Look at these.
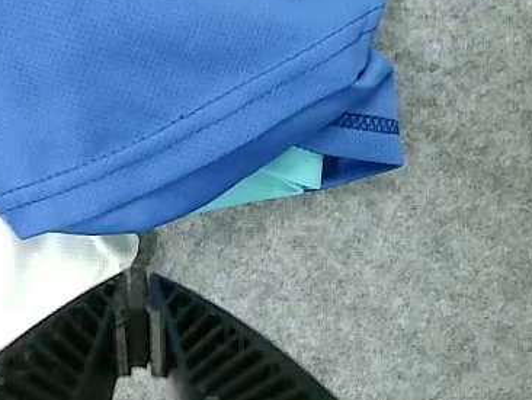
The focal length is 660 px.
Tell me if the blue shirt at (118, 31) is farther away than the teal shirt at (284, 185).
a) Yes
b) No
b

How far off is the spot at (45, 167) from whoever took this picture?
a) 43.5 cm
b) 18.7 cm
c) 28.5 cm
b

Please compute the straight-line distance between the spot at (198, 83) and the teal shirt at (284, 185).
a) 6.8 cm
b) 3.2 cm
a

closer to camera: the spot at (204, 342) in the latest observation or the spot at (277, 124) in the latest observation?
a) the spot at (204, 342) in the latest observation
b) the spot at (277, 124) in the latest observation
a

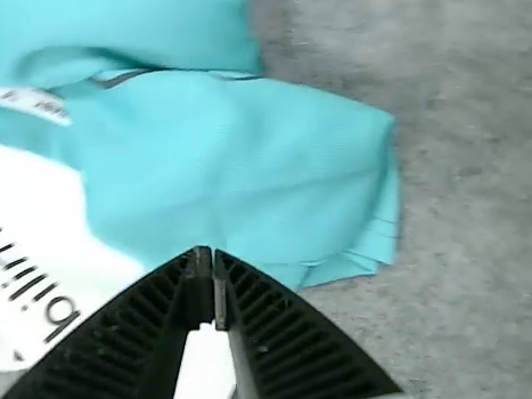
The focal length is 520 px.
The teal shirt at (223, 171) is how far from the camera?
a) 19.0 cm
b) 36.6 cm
a

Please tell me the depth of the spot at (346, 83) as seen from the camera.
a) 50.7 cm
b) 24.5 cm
b

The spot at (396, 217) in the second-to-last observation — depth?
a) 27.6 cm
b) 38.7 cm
a

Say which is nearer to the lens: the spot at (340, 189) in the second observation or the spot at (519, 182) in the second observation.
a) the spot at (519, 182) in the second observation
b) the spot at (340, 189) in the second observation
b

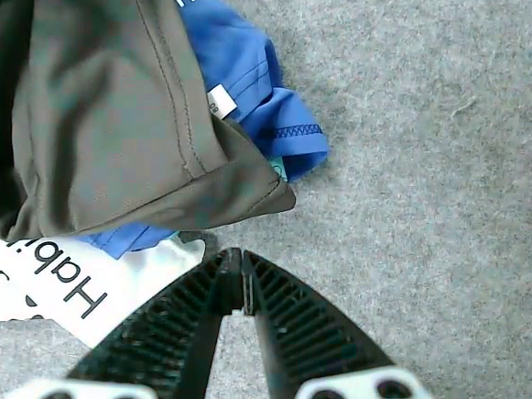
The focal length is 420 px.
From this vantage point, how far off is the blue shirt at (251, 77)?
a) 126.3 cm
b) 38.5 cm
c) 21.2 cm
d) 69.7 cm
c

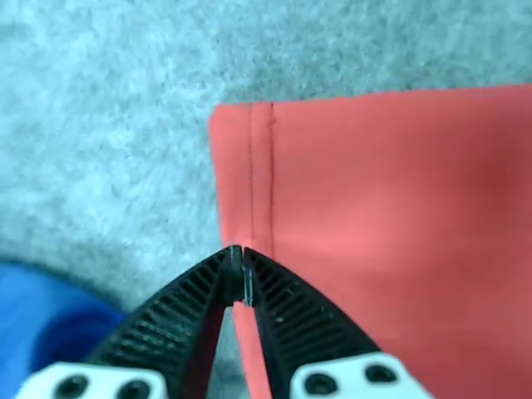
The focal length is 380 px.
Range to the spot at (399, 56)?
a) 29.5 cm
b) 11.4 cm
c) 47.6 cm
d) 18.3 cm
b

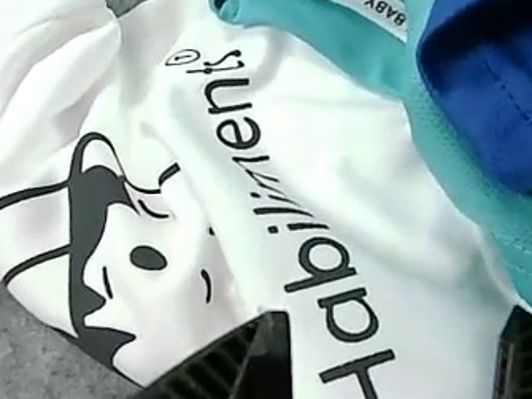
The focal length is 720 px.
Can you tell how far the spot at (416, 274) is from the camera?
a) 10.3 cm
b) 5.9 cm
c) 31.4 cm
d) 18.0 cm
d

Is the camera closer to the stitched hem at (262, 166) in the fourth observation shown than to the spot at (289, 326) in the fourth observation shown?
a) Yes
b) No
b

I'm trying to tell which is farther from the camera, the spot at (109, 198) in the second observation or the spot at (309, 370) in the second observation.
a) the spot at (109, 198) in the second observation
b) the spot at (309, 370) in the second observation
a

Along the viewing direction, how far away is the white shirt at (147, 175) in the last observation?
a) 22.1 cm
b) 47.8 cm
a

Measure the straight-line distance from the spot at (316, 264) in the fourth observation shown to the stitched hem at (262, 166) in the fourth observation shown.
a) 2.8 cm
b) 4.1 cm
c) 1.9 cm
b

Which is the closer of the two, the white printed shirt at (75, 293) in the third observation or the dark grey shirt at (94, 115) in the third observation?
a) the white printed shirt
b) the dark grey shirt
b

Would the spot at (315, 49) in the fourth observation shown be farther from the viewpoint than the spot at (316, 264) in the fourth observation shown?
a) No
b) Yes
a

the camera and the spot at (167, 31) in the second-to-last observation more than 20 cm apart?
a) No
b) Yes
a

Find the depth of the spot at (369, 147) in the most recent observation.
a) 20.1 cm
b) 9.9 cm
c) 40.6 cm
a

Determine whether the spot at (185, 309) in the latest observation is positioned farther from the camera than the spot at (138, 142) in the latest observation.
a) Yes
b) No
b

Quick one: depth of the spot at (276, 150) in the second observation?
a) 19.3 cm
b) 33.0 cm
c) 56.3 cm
a

